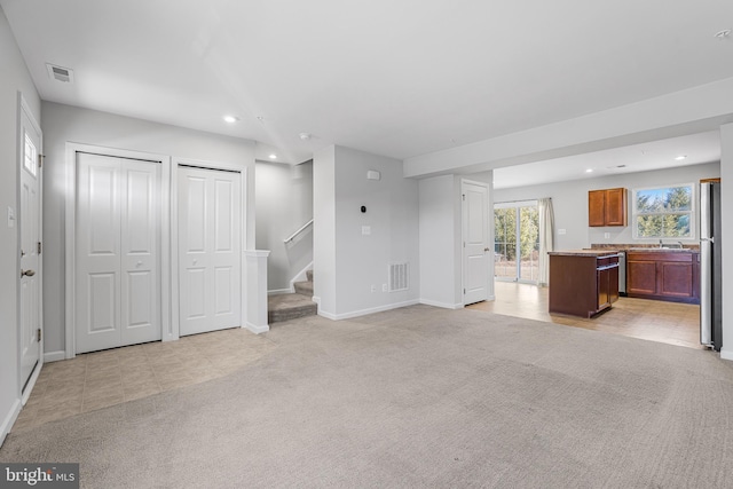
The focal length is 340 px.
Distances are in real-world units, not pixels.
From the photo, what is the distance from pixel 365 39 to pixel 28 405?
3517 mm

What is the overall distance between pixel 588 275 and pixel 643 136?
2177mm

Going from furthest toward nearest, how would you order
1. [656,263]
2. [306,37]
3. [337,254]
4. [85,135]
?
[656,263]
[337,254]
[85,135]
[306,37]

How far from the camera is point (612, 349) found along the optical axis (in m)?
3.54

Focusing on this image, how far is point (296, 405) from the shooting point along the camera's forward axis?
2.38 meters

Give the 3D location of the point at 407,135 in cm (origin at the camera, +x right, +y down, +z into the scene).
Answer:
(54, -144, 451)

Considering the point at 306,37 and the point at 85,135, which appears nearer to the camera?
the point at 306,37

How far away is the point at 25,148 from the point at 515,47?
3795 millimetres

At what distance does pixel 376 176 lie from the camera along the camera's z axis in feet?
17.8

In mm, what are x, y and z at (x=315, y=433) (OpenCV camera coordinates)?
(-305, 1131, 2043)

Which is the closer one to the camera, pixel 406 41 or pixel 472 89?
pixel 406 41

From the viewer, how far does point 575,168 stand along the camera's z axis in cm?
679

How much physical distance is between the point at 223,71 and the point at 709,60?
3.85m

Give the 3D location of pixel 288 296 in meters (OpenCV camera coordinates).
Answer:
(-1.37, 0.90, 5.95)

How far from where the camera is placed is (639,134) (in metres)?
3.51

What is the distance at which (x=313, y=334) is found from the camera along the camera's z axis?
4.16 m

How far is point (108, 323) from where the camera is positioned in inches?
145

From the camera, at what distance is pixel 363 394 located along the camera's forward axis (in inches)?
100

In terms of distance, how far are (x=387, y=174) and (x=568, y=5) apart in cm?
371

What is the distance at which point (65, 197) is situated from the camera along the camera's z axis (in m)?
3.42

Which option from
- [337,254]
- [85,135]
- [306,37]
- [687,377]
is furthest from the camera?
[337,254]

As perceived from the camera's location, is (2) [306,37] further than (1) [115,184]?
No

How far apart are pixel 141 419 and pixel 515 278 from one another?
8.94 metres
